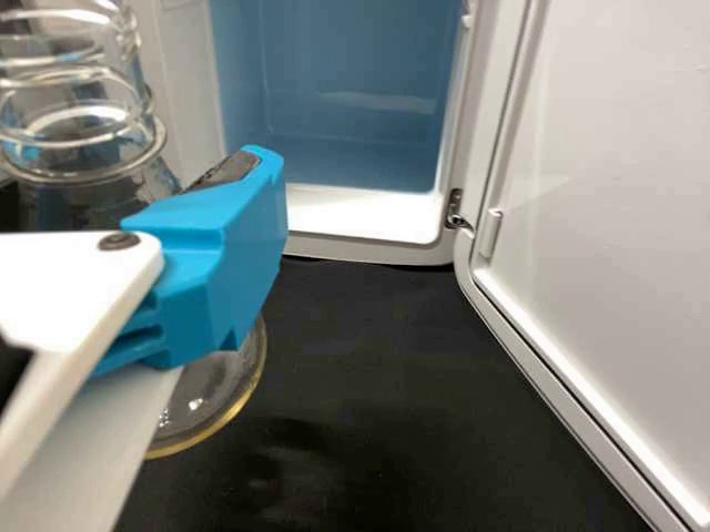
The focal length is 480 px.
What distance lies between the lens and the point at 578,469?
0.26 metres

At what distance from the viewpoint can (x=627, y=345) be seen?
0.758 ft

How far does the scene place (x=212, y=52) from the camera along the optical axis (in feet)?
1.34

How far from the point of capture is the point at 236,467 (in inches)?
10.15

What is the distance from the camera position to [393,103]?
53.0 centimetres

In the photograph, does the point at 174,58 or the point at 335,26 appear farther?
the point at 335,26

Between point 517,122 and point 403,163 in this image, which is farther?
point 403,163

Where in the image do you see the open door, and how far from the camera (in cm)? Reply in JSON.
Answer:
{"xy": [621, 278], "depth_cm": 22.9}

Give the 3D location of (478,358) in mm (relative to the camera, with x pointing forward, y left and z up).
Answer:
(322, -85, -61)

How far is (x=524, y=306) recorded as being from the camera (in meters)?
0.31

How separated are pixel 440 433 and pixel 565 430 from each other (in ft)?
0.23

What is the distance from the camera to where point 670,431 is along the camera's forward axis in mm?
213

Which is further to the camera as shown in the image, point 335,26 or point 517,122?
point 335,26

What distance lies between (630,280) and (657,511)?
0.337 feet

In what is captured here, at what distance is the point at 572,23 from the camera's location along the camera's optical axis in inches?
9.49

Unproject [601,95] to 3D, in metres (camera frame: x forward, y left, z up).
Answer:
(0.229, -0.118, 0.080)

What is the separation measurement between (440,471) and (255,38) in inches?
17.66

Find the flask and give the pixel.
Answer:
[77,121]

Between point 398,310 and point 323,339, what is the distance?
6.3 cm
